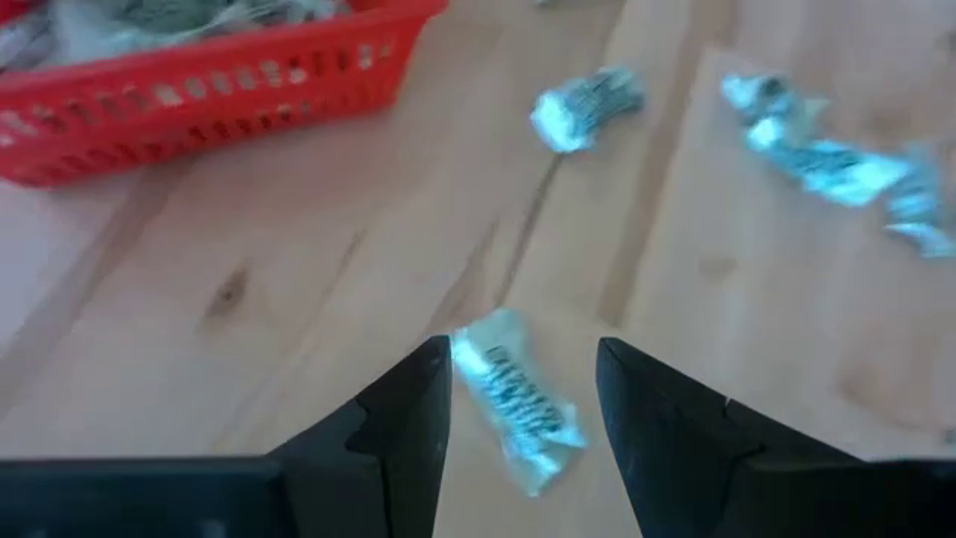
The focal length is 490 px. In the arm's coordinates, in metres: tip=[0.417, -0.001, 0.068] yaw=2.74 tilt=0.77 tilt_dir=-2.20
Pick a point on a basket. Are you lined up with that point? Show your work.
Basket: at (105, 117)
Going straight down, the gripper lands at: (482, 391)
Error right in the picture ≈ -0.111 m
Error up in the picture ≈ 0.065 m
Picture right, in the arm's axes = (cos(yaw), sin(yaw)) = (cos(2.74), sin(2.74)) = (-0.920, 0.391)
Picture up, in the arm's axes = (-sin(yaw), cos(yaw)) = (-0.391, -0.920)
Move = error right * picture right + error up * picture up = -0.111 * (-0.920, 0.391) + 0.065 * (-0.391, -0.920) = (0.077, -0.103) m
Target = tip + move = (0.417, -0.001) + (0.077, -0.103) = (0.494, -0.104) m
Distance to move = sqrt(0.077^2 + (-0.103)^2) = 0.129 m
Lined up (within 0.02 m)? 0.129 >= 0.02, so no
